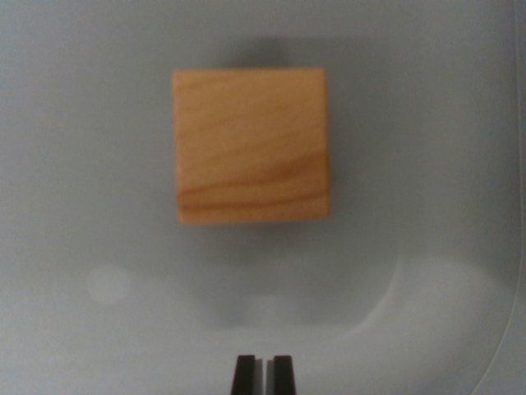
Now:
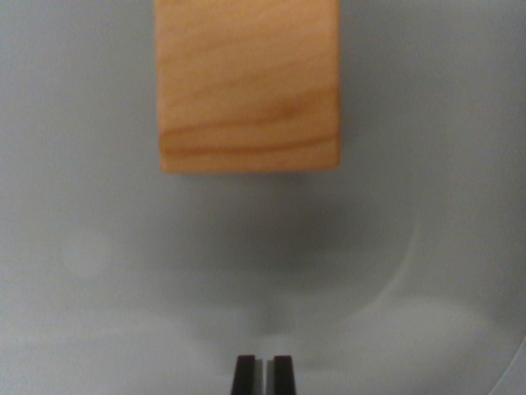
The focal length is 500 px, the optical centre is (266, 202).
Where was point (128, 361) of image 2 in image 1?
[146, 376]
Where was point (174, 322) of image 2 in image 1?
[186, 341]
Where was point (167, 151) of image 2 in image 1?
[184, 207]
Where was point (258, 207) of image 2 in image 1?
[258, 241]
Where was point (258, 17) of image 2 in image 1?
[259, 97]
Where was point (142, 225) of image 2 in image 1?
[157, 257]
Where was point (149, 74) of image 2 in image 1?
[162, 127]
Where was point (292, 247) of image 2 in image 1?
[289, 274]
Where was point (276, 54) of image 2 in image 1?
[275, 127]
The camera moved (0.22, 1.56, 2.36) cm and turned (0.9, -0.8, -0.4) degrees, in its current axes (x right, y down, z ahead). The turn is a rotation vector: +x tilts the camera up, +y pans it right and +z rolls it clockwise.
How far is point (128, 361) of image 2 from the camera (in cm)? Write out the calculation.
In image 1: (146, 376)
Lens distortion: small
Without the rotation = (146, 376) rotated by (-0.9, 0.8, 0.4) degrees = (151, 383)
Disparity in x = 151 - 128 = 23 px
Pixels from centre = 151 - 266 = -115 px
Depth = (focal length * move right - pixels from centre * move ahead) / disparity = (500 * 0.22 - (-115) * 2.36) / 23 = (110 - (-271.4)) / 23 = 381.4 / 23 = 16.6 cm
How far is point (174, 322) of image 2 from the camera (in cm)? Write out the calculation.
In image 1: (186, 341)
Lens distortion: small
Without the rotation = (186, 341) rotated by (-0.9, 0.8, 0.4) degrees = (192, 349)
Disparity in y = 349 - 322 = 27 px
Pixels from centre = 349 - 202 = 147 px
Depth = (focal length * move down - pixels from centre * move ahead) / disparity = (500 * 1.56 - 147 * 2.36) / 27 = (780 - 346.92) / 27 = 433.08 / 27 = 16.0 cm
